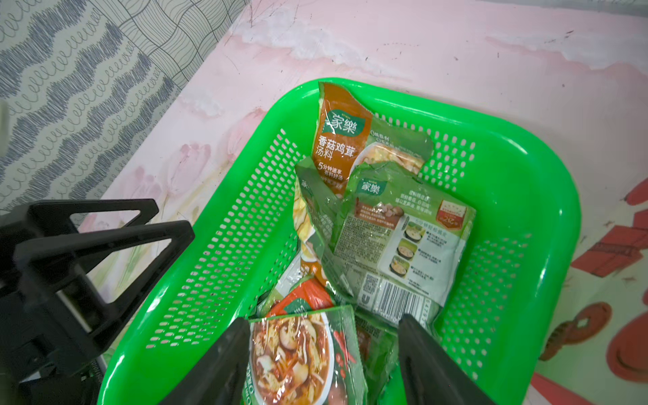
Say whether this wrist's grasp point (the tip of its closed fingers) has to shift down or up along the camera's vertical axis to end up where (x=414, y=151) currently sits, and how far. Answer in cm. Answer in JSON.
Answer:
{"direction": "up", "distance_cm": 9.2}

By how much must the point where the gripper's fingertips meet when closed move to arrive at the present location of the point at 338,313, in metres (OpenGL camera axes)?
(0.013, -0.033, -0.082)

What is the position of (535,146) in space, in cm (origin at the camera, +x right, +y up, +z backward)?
(15.2, 3.4, -16.0)

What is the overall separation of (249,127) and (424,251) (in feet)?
1.057

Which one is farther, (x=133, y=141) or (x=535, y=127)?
(x=133, y=141)

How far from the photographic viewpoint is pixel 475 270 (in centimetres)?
20.0

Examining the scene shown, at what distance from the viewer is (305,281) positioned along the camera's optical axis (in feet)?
0.689

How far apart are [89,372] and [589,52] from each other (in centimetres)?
74.1

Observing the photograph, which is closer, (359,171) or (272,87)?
(359,171)

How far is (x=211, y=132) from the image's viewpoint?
41.4 cm

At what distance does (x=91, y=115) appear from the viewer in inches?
16.86

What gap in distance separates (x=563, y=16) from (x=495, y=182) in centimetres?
27.8

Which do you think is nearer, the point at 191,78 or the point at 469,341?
the point at 469,341

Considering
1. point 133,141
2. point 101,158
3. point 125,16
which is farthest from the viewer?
point 133,141

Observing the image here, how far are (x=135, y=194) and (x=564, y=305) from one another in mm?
586

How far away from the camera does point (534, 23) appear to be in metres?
0.297

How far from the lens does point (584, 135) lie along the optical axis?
0.239m

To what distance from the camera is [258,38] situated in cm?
46.3

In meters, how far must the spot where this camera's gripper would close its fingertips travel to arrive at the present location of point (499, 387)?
0.113

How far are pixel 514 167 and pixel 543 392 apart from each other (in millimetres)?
170

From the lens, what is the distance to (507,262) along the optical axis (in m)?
0.164

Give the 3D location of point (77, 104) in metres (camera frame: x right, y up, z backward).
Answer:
(-0.439, 0.158, -0.407)

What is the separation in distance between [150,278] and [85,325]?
0.035 metres

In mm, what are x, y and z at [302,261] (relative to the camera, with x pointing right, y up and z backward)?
(-19, -59, -229)

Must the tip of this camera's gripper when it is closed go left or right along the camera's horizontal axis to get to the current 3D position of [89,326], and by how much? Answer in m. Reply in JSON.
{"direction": "left", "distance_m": 0.126}

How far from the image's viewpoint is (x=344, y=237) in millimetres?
242

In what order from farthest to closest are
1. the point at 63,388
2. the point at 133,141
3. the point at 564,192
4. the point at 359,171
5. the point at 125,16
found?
the point at 133,141
the point at 125,16
the point at 63,388
the point at 359,171
the point at 564,192
